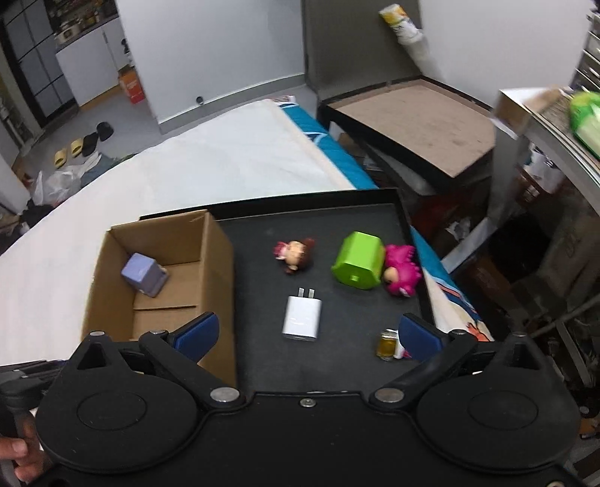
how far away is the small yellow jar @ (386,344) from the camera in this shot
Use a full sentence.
The scene depth at the small yellow jar @ (386,344) is 28.5 cm.
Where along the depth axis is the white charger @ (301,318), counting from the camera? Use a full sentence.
In this image, the depth of the white charger @ (301,318) is roughly 31.1 cm.
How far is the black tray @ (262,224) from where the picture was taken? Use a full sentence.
The estimated depth of the black tray @ (262,224) from the camera is 40.8 cm.
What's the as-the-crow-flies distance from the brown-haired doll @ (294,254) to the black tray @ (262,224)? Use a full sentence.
The direct distance between the brown-haired doll @ (294,254) and the black tray @ (262,224) works out to 9.2 cm.
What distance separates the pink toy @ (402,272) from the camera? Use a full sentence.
Looking through the camera, the pink toy @ (402,272) is about 31.9 cm away.
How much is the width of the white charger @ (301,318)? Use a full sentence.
The span of the white charger @ (301,318) from edge to edge is 4.0 cm.
